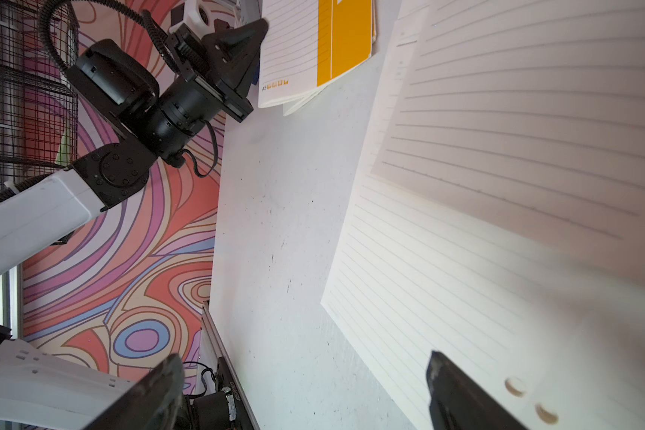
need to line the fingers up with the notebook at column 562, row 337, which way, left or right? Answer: right
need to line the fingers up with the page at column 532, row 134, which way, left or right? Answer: right
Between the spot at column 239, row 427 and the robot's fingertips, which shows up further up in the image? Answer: the robot's fingertips
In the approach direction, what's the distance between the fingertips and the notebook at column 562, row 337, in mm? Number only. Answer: 16
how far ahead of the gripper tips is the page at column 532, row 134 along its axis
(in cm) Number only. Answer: 6.3
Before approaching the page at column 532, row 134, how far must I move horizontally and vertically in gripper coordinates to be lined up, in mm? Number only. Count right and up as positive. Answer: 106, 70
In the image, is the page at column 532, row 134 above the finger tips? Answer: yes
